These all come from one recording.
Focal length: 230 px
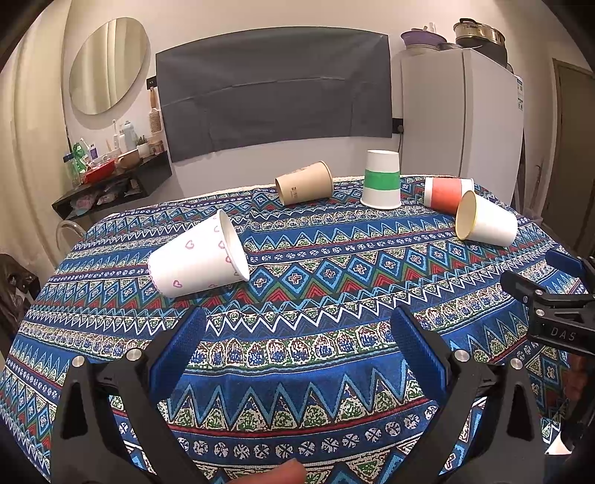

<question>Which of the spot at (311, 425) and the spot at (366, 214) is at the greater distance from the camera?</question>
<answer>Measured from the camera, the farther of the spot at (311, 425) and the spot at (366, 214) is the spot at (366, 214).</answer>
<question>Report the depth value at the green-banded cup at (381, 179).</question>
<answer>In this image, the depth of the green-banded cup at (381, 179) is roughly 0.339m.</answer>
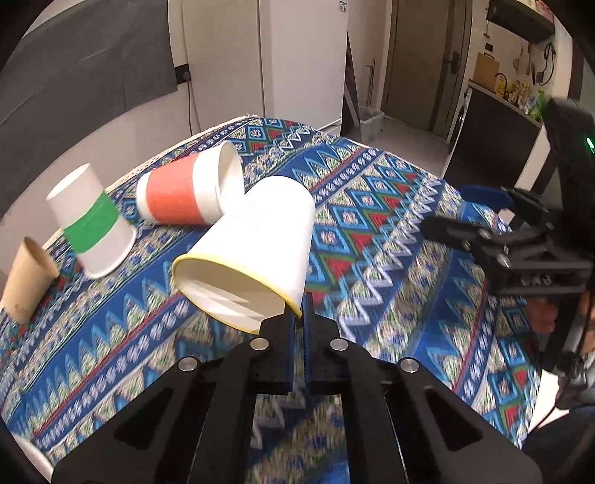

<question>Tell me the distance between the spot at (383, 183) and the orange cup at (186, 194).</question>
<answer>A string stretched from the spot at (383, 183) to the orange cup at (186, 194) would measure 0.216m.</answer>
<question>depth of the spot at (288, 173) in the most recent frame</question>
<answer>The z-distance from the camera to the spot at (288, 173) in the most recent frame is 0.258m.</answer>
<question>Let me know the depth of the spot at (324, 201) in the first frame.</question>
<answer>The distance from the camera to the spot at (324, 201) in the first frame comes out to 0.401m.</answer>
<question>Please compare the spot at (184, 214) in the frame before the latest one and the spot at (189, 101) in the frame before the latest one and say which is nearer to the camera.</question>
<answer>Of the spot at (184, 214) in the frame before the latest one and the spot at (189, 101) in the frame before the latest one, the shallower in depth is the spot at (184, 214) in the frame before the latest one.</answer>
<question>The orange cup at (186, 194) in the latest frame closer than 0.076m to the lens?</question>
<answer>nope</answer>
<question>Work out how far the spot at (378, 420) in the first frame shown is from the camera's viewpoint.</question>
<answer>Relative to the camera, the spot at (378, 420) in the first frame shown sits at a depth of 0.111m.</answer>
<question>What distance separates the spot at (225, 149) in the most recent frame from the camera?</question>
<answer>The spot at (225, 149) in the most recent frame lies at roughly 0.190m from the camera.</answer>
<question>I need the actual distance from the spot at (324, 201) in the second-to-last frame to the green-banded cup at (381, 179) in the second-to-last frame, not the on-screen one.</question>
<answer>Measured in 3D, the distance from the spot at (324, 201) in the second-to-last frame to the green-banded cup at (381, 179) in the second-to-last frame is 0.111m.</answer>
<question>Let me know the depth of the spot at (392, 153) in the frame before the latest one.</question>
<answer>The camera is separated from the spot at (392, 153) in the frame before the latest one by 0.323m.</answer>
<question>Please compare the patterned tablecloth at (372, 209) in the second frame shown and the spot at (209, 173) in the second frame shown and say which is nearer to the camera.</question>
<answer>The nearer to the camera, of the patterned tablecloth at (372, 209) in the second frame shown and the spot at (209, 173) in the second frame shown, is the spot at (209, 173) in the second frame shown.</answer>
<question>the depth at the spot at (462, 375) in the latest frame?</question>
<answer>The depth of the spot at (462, 375) in the latest frame is 0.113m.</answer>
